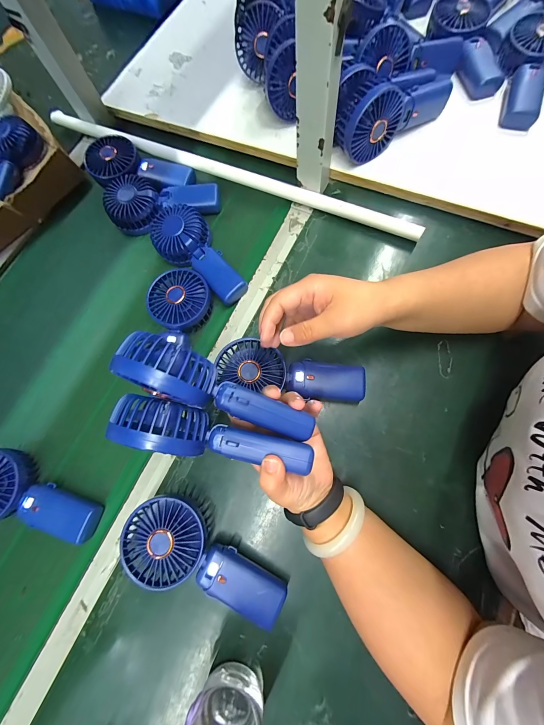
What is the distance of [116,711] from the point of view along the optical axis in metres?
0.301

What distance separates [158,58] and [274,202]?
0.384m

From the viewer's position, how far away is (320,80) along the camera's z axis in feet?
0.982

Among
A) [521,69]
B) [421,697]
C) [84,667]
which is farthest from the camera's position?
[521,69]

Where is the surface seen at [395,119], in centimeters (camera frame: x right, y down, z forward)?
(17.4, -34.4, 40.2)

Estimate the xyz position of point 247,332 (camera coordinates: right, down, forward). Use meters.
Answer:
(-0.034, -0.043, 0.401)

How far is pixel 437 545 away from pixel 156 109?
776mm

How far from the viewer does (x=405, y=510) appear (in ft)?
1.085

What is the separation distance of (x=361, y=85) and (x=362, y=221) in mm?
156

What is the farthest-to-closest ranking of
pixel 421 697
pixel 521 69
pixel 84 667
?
pixel 521 69
pixel 84 667
pixel 421 697

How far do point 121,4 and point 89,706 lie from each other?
118.6cm

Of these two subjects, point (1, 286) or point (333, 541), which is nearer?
point (333, 541)

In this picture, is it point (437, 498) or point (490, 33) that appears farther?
point (490, 33)

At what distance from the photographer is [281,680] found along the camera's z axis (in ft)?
0.979

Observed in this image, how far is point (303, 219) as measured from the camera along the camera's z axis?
44.6cm

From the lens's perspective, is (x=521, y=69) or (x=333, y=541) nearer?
(x=333, y=541)

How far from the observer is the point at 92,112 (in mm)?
498

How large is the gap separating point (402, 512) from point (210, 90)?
729mm

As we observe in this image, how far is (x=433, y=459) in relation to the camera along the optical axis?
34.1 centimetres

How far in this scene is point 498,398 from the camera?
0.343 metres

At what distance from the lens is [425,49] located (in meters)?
0.418

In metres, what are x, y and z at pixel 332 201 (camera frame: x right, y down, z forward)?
(0.090, -0.240, 0.425)

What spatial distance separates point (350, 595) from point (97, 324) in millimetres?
466
